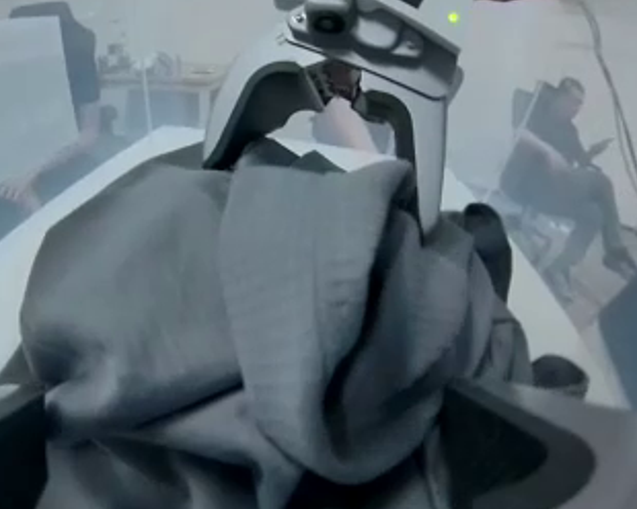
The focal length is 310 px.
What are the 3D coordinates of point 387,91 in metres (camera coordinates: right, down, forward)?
(0.040, -0.088, 0.157)

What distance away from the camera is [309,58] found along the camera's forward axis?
15.8 centimetres

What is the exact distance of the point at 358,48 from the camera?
5.86 inches

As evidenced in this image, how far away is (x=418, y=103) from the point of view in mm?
157

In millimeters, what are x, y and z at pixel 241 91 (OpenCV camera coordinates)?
(-44, -100, 169)

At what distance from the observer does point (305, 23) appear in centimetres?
14.6

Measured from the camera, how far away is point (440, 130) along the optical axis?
0.159 metres

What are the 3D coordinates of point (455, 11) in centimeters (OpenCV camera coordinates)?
(6.8, -10.9, 11.7)

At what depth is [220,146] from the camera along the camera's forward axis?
7.24 inches

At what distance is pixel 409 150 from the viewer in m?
0.168

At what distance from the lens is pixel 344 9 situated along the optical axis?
12.4cm

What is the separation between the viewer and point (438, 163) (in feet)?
0.531
